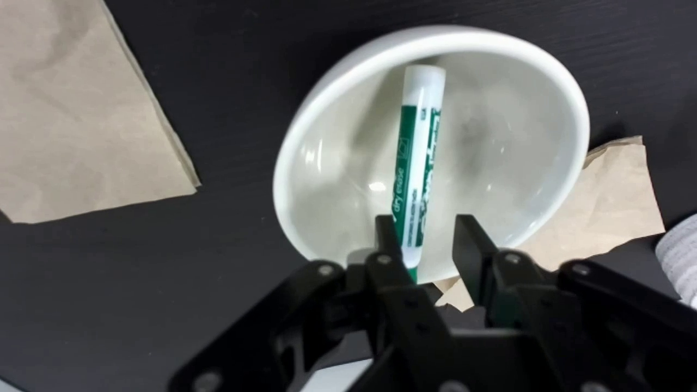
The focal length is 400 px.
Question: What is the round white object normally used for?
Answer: Holding food

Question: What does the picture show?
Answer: A black gripper reaches over a white bowl with a green and white dry erase marker in it, on a dark surface with pieces of brown paper nearby.

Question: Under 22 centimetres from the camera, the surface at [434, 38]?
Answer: Yes

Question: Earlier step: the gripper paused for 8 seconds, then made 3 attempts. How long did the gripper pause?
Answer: The gripper paused for 8 seconds.

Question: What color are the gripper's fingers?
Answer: Black

